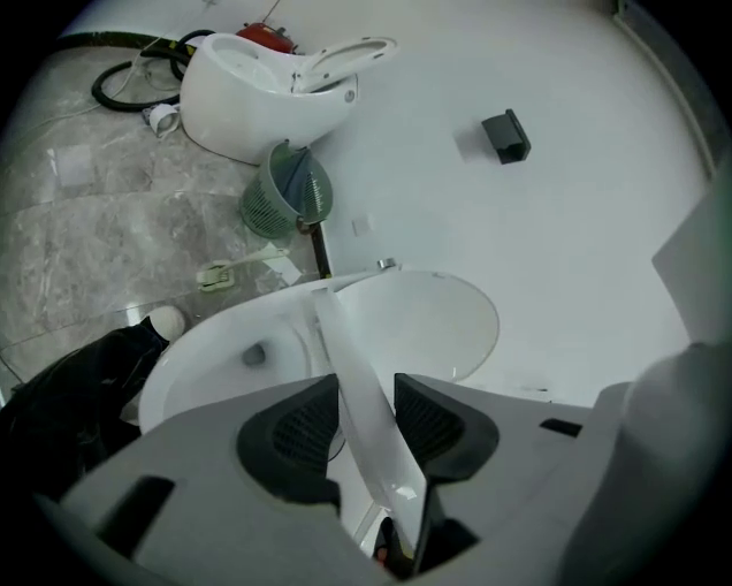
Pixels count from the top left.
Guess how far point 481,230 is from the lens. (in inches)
23.2
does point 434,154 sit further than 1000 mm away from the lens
No
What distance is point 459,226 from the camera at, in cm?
62.8
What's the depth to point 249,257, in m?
0.379
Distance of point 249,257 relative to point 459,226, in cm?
73.6
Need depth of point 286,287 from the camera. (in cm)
85.6
